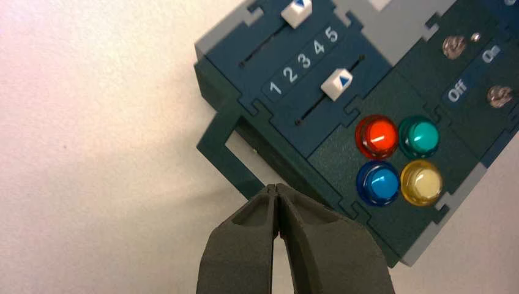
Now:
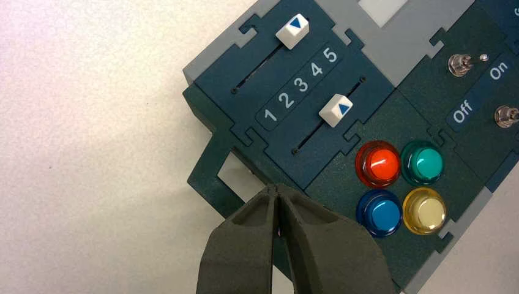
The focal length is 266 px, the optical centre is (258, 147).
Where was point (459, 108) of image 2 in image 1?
[453, 87]
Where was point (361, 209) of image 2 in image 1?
[361, 179]
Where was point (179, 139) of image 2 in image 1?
[186, 120]
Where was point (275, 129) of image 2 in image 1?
[279, 101]
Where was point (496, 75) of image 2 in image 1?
[488, 58]
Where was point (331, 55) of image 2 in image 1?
[332, 35]
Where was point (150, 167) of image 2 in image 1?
[158, 146]
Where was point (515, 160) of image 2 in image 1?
[508, 138]
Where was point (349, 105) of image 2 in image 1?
[349, 77]
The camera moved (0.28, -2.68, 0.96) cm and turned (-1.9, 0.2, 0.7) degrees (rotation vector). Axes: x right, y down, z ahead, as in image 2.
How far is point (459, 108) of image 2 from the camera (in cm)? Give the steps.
Same point in image 1: (453, 87)
Lens distortion: small
Corrected for the turn = (453, 87) rotated by (1.9, -0.2, -0.7) degrees = (452, 75)
Disparity in y = 75 - 108 = -33 px
Pixels from centre = 75 - 147 = -72 px
Depth = (focal length * move down - pixels from centre * move ahead) / disparity = (266 * (-2.68) - (-72) * 0.96) / (-33) = (-712.88 - (-69.12)) / (-33) = -643.76 / (-33) = 19.5 cm
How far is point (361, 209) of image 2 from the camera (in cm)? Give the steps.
Same point in image 1: (361, 179)
Lens distortion: small
Corrected for the turn = (361, 179) rotated by (1.9, -0.2, -0.7) degrees = (360, 169)
Disparity in y = 169 - 209 = -40 px
Pixels from centre = 169 - 147 = 22 px
Depth = (focal length * move down - pixels from centre * move ahead) / disparity = (266 * (-2.68) - 22 * 0.96) / (-40) = (-712.88 - 21.12) / (-40) = -734 / (-40) = 18.4 cm
